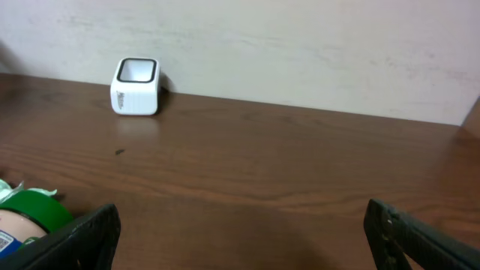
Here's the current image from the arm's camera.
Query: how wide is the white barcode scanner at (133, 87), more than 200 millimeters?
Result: no
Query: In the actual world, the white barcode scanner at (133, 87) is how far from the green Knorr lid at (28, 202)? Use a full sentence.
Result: The segment joining the white barcode scanner at (133, 87) and the green Knorr lid at (28, 202) has a length of 296 millimeters.
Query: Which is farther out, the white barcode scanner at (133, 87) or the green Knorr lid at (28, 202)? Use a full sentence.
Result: Of the two, the white barcode scanner at (133, 87) and the green Knorr lid at (28, 202), the farther is the white barcode scanner.
